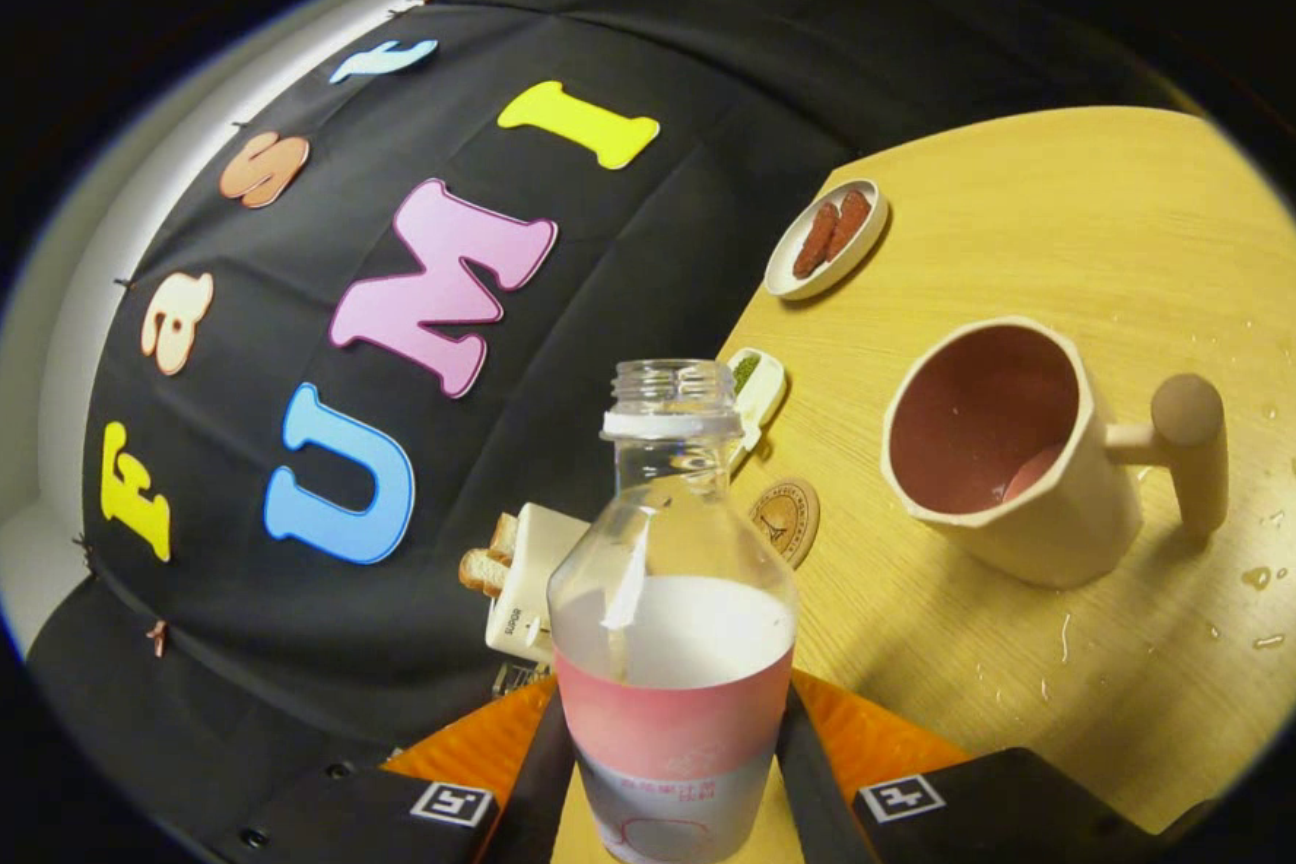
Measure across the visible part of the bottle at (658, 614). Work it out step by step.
True size ≈ 5.8 cm
Endpoints: (551, 625), (797, 601)
Apparent size = √((797 - 551)² + (625 - 601)²) = 247 px
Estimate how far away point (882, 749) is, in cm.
9.0
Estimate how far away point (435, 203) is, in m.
0.585
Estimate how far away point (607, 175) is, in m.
0.645
